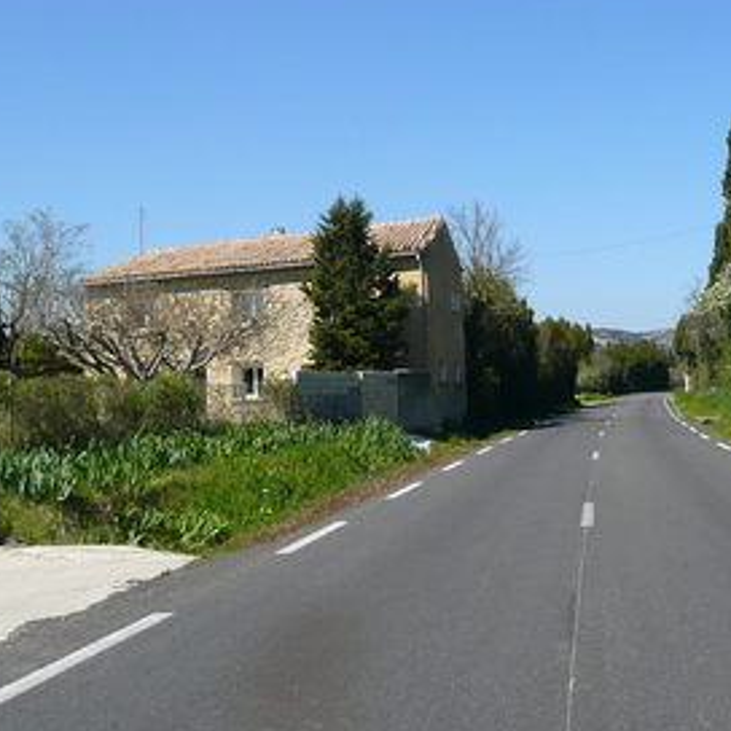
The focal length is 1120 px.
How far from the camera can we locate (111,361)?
3796 cm

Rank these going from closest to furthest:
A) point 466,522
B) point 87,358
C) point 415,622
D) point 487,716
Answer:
point 487,716, point 415,622, point 466,522, point 87,358

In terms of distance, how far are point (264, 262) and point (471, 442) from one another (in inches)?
438

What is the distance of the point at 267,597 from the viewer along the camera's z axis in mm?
8627

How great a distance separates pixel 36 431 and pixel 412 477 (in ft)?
22.1

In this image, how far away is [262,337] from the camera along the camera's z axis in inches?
1600

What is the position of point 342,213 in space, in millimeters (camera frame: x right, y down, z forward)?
(-746, -5006, 36800)

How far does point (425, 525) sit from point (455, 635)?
5.94 metres

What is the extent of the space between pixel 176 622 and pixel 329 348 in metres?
28.9

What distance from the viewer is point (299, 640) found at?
7015 millimetres

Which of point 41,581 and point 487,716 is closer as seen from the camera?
point 487,716

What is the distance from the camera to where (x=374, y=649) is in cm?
667

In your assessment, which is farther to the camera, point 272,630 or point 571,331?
point 571,331

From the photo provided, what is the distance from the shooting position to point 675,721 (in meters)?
4.98

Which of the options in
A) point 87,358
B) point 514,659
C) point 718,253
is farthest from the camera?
point 718,253

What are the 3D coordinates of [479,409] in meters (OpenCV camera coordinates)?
(4.70, 1.76, 46.28)

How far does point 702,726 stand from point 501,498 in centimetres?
1073

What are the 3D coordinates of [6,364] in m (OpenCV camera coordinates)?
(-10.68, -0.15, 34.95)

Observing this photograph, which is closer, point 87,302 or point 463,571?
point 463,571

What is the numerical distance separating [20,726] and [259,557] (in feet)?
18.4

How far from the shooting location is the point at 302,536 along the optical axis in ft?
41.2

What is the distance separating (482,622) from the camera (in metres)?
7.26

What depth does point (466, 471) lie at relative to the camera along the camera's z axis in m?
21.4
